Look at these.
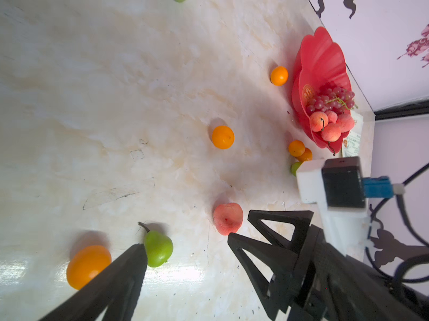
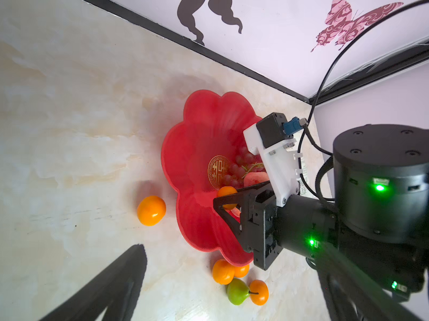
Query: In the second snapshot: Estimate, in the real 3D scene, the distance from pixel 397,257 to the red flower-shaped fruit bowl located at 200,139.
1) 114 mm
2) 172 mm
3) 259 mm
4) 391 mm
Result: 3)
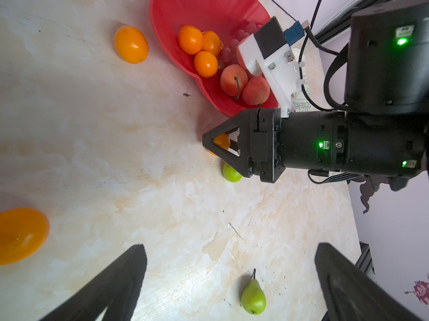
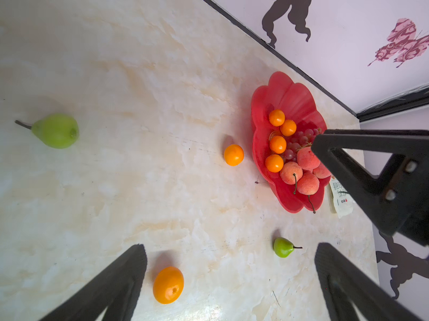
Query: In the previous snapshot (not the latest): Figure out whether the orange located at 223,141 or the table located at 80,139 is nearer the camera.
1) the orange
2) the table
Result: 2)
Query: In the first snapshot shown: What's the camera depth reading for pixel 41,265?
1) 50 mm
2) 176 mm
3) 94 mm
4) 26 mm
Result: 2)
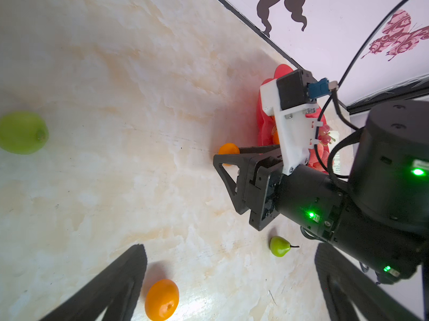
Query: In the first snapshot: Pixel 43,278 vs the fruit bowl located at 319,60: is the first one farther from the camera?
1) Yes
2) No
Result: 2)
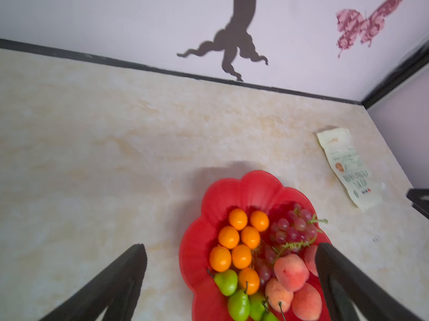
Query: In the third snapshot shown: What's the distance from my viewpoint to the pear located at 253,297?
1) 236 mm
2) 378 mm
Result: 1)
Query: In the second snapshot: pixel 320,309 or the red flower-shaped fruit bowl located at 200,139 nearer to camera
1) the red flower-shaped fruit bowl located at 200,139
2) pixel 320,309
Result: 1)
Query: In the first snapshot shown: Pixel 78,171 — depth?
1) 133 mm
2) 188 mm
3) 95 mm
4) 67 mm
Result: 2)
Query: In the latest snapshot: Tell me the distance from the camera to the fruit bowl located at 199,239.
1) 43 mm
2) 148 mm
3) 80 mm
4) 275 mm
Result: 4)
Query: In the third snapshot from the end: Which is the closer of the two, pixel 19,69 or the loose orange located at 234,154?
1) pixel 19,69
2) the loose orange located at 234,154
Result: 1)
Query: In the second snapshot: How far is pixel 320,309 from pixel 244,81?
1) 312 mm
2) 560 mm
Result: 2)
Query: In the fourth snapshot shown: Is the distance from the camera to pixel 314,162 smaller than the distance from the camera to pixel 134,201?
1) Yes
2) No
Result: 2)
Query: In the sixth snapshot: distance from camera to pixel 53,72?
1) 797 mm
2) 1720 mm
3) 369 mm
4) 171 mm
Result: 3)
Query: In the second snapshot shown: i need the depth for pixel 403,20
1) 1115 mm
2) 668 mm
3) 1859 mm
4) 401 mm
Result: 4)
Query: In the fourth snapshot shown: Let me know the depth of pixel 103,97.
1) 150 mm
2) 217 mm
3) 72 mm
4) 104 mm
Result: 2)
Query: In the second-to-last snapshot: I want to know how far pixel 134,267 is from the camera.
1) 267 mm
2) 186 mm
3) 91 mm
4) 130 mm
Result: 3)
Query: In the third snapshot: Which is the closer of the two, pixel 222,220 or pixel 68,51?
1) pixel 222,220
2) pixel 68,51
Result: 2)
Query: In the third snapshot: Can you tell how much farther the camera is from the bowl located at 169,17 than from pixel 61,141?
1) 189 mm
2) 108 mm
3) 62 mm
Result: 3)
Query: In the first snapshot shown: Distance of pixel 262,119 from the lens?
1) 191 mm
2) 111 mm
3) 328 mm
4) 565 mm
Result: 3)
